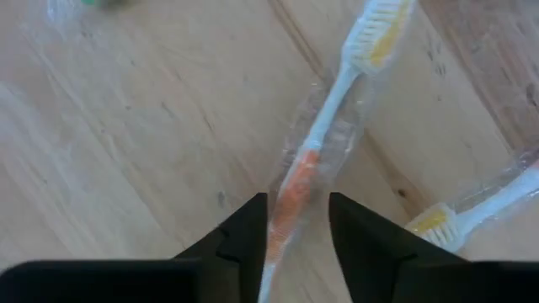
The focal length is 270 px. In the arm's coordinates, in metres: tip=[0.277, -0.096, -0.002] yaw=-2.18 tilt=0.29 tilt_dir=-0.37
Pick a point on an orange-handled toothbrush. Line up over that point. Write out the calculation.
Orange-handled toothbrush: pixel (313, 158)
Going straight down, the gripper lands at: (296, 197)
Gap right in the image: about 0.007 m
Gap up in the image: about 0.017 m
Image right, in the arm's axes = (cos(yaw), sin(yaw)) = (cos(-2.18), sin(-2.18)) = (-0.572, -0.820)
Image up, in the arm's axes = (-sin(yaw), cos(yaw)) = (0.820, -0.572)
Move = gap right * image right + gap up * image up = 0.007 * (-0.572, -0.820) + 0.017 * (0.820, -0.572) = (0.010, -0.015) m
Target = tip + move = (0.277, -0.096) + (0.010, -0.015) = (0.287, -0.111) m
Length of the move = sqrt(0.010^2 + (-0.015)^2) = 0.018 m
Already lined up (within 0.02 m)? 0.018 < 0.02, so yes
